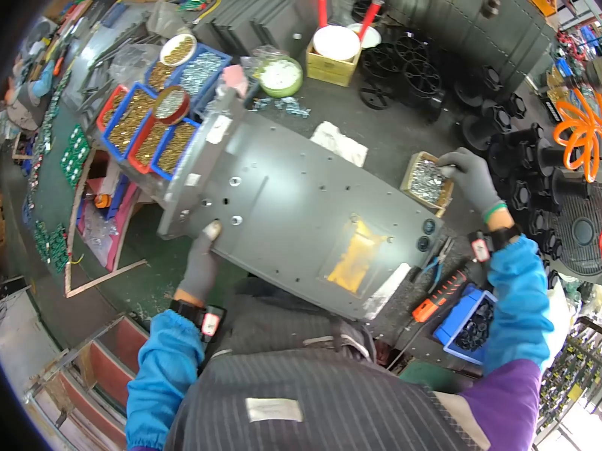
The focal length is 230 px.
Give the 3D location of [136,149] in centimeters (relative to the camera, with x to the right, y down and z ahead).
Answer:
(-44.4, -19.7, 47.6)

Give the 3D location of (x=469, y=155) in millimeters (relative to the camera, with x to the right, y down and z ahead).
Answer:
(300, -128, 319)

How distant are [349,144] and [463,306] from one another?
54.2 centimetres

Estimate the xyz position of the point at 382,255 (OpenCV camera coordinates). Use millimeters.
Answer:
(143, 53, 386)

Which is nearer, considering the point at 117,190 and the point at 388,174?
the point at 388,174

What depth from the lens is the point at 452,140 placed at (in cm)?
50.3

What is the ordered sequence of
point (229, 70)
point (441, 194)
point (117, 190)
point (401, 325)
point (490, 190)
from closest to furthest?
point (490, 190)
point (229, 70)
point (441, 194)
point (401, 325)
point (117, 190)

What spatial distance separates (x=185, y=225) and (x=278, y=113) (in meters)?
0.326

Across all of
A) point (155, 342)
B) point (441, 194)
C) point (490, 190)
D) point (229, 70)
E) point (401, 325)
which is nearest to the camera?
point (155, 342)

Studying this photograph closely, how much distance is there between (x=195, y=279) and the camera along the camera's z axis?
1.157 feet

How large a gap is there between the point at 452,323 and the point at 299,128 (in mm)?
664

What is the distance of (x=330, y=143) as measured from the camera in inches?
19.28

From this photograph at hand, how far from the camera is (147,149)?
491mm

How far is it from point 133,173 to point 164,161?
13.3cm

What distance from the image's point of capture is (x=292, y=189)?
0.376 meters

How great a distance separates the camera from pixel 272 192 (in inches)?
14.89

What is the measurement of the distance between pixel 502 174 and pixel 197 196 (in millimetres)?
743

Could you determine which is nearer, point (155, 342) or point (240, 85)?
point (155, 342)

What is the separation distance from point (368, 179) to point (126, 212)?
1148 mm

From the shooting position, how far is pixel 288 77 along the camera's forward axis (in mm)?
472

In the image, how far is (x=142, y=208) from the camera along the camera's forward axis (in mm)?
1062

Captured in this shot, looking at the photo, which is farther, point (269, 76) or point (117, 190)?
point (117, 190)

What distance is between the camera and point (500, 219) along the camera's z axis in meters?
0.275
